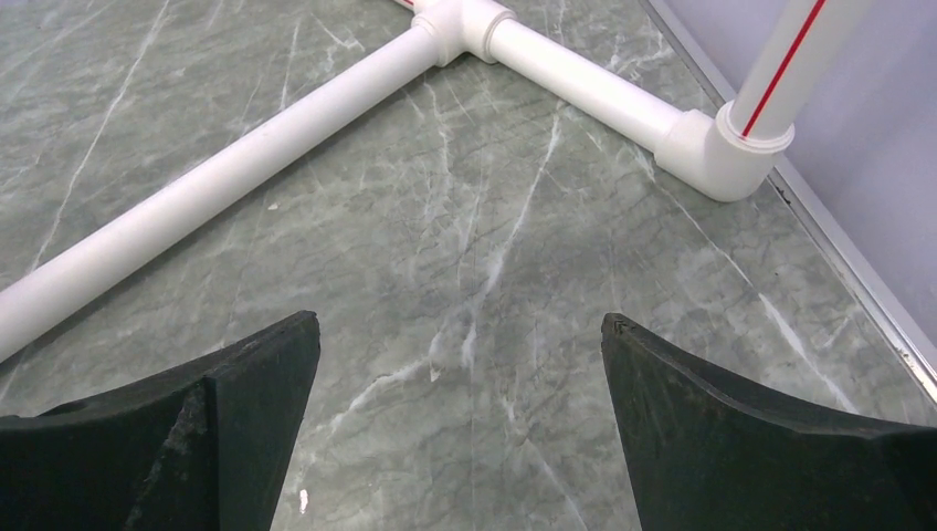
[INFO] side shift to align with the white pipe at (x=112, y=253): Left by 17.2 centimeters.
